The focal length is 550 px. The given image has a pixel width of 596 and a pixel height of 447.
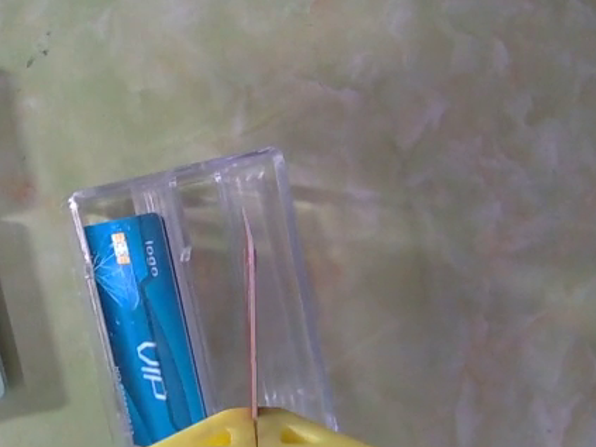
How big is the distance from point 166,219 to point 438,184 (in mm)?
114

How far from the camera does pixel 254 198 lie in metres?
0.217

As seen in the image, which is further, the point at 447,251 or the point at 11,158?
the point at 447,251

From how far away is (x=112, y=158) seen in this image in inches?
8.27

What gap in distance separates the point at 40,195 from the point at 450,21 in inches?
6.94

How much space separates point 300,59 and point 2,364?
0.556 ft

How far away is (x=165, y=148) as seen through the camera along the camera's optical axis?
212 mm

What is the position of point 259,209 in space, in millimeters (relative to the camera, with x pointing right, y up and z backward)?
(-15, 6, -218)

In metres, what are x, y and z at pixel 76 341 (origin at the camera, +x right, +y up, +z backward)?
(-0.089, -0.047, -0.212)

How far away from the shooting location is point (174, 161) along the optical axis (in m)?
0.213

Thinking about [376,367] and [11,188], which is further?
[376,367]

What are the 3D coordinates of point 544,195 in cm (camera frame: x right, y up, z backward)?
(9.9, 1.1, -23.1)

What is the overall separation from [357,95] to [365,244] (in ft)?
0.195

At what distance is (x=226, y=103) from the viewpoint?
21.4cm

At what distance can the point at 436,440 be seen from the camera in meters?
0.232

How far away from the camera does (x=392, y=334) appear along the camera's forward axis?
0.745ft

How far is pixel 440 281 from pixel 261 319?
0.074 m

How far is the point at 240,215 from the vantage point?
0.217 meters

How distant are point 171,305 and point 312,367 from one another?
0.077m

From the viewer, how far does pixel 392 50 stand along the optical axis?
0.723 feet

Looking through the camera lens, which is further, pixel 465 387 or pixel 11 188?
pixel 465 387
